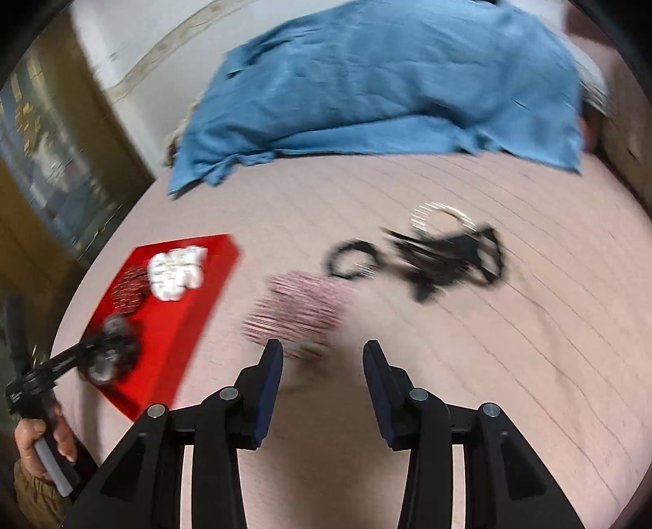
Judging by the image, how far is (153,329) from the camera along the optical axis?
0.26 metres

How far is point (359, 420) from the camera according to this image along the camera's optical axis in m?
0.15

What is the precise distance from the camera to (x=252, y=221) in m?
0.35

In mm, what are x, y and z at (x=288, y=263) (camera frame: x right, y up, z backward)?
(-36, 19, -272)

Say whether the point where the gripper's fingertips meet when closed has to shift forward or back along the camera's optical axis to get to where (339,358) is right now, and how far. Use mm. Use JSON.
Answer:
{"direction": "forward", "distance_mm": 62}

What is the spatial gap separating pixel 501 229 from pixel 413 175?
0.15 meters

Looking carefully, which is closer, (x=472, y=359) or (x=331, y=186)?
(x=472, y=359)

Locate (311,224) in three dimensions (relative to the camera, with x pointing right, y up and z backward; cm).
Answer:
(-1.3, 6.9, -30.3)

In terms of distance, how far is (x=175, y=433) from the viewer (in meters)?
0.06

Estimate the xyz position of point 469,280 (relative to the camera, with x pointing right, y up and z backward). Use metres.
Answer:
(0.133, 0.000, -0.199)

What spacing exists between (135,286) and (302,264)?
0.788 feet

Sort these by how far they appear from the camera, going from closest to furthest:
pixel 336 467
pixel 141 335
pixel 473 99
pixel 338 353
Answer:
pixel 336 467, pixel 338 353, pixel 141 335, pixel 473 99

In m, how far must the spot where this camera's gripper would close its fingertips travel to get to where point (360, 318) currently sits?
0.09

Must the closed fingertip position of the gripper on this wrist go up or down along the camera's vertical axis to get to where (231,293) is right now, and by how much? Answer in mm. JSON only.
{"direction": "up", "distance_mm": 22}

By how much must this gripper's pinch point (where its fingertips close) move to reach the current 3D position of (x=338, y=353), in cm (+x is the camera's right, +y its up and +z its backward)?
(1.2, -2.1, -6.5)

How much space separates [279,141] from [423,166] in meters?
0.31

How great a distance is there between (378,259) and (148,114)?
4.214 feet

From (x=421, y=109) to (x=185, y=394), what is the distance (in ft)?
1.78

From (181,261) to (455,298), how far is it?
30.9cm

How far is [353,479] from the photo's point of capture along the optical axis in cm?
12.8

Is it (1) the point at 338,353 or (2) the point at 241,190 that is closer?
(1) the point at 338,353

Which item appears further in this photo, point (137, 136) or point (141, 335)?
point (137, 136)

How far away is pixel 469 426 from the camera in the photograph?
62 millimetres

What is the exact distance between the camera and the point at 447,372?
159mm

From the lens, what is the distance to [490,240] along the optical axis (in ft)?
0.63

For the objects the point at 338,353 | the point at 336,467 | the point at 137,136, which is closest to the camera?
the point at 336,467

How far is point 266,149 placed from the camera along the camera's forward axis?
0.51 meters
